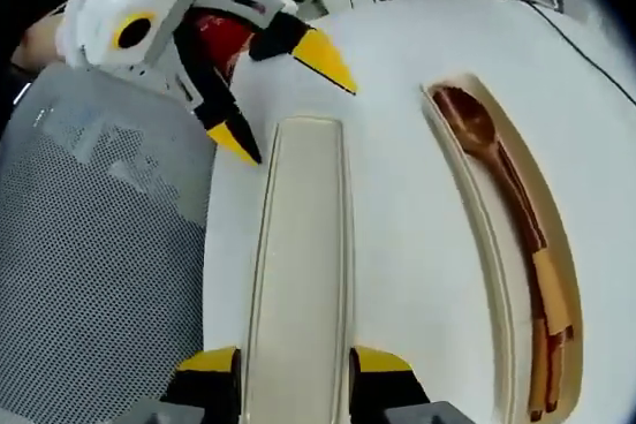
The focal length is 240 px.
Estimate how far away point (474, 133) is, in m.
0.110
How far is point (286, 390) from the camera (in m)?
0.111
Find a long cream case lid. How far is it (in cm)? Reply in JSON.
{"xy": [298, 284], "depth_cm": 13.2}
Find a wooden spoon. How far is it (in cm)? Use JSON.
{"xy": [485, 145], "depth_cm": 10.5}
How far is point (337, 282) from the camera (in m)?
0.131
